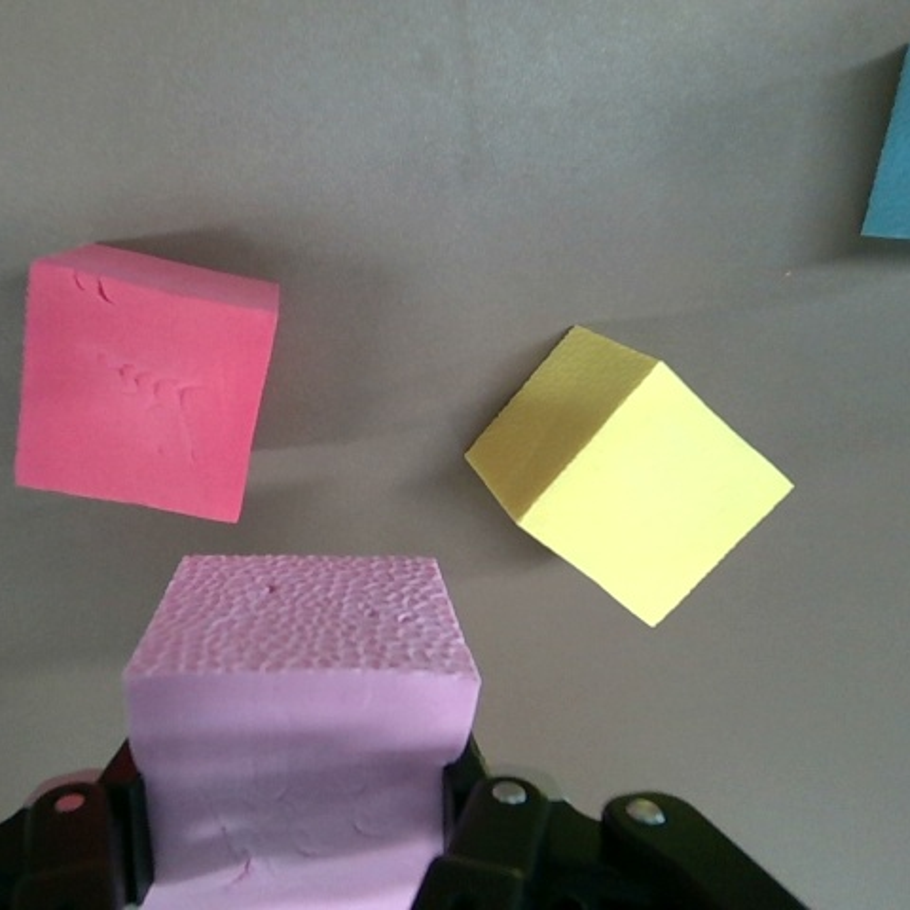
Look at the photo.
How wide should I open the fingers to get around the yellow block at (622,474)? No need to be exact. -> 6 cm
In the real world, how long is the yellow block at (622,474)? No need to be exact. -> 8 cm
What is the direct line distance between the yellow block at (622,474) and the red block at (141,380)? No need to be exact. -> 14 cm
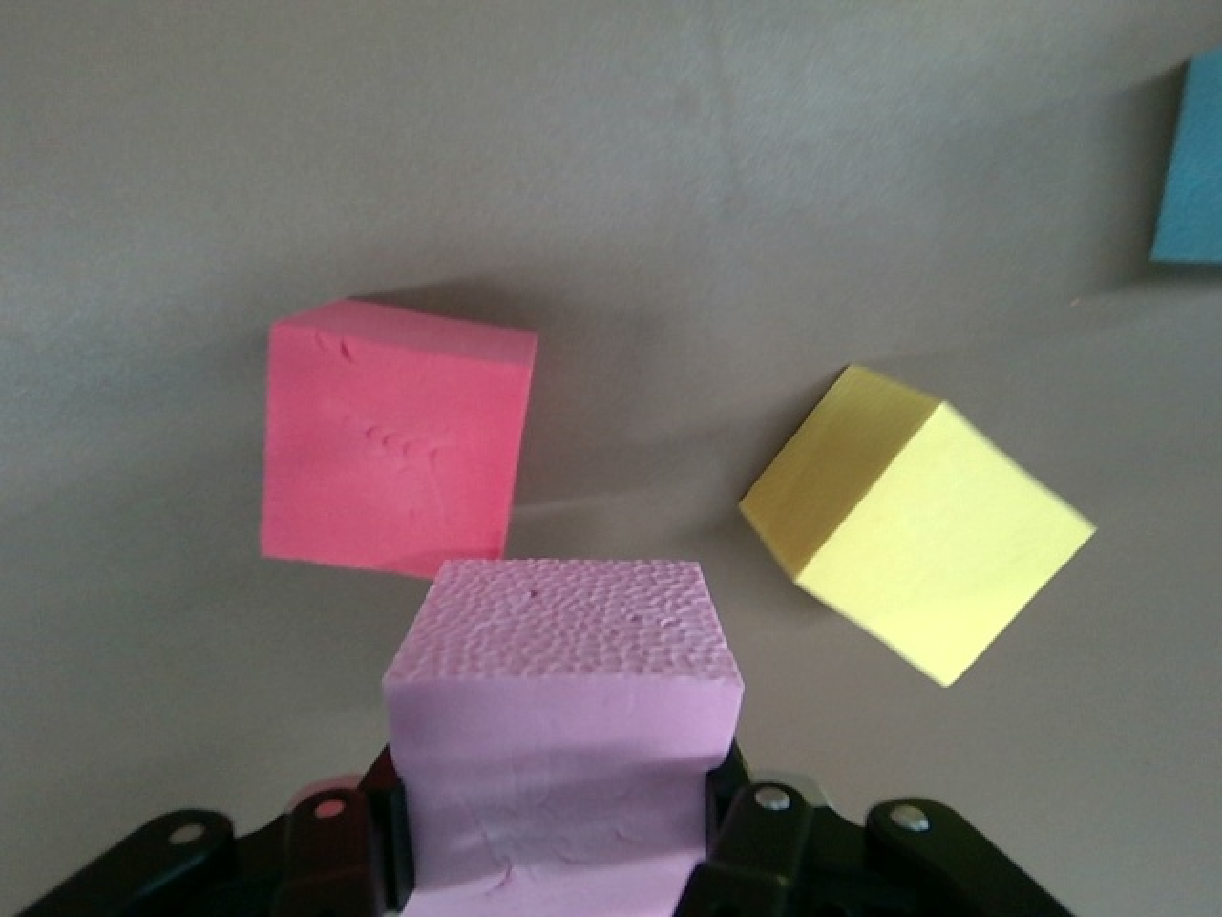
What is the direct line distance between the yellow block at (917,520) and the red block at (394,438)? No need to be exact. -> 14 cm
